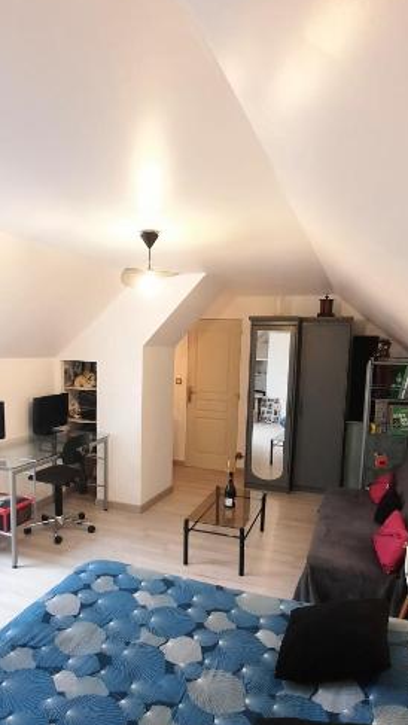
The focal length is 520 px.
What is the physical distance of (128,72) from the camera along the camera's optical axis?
131cm

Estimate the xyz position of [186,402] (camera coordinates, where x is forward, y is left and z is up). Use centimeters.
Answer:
(681, 24, -55)

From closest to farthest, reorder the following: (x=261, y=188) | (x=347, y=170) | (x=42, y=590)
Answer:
(x=347, y=170), (x=261, y=188), (x=42, y=590)

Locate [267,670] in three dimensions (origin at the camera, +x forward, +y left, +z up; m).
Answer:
(1.89, -0.24, -1.17)

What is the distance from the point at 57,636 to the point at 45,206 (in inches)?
76.4

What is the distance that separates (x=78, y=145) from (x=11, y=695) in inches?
73.9

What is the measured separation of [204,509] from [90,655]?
2358mm

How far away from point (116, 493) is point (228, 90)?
432 cm

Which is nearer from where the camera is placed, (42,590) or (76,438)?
(42,590)

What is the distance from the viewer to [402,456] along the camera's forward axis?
5.04 metres

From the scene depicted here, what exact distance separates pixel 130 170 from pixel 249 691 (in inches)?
76.9

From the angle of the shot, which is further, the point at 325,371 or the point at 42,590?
the point at 325,371

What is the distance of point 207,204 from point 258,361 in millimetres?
3550

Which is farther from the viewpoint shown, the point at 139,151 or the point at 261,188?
the point at 261,188

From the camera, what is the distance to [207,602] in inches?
92.3

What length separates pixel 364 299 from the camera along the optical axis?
444 cm

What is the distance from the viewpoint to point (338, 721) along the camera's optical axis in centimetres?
166

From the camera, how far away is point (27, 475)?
4895 mm

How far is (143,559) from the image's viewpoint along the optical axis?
396 cm

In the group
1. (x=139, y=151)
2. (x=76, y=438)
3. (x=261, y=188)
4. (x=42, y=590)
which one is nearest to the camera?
(x=139, y=151)

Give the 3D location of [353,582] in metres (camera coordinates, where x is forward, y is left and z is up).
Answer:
(3.05, -0.88, -1.32)

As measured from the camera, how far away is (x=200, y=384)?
674cm

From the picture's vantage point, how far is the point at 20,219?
110 inches
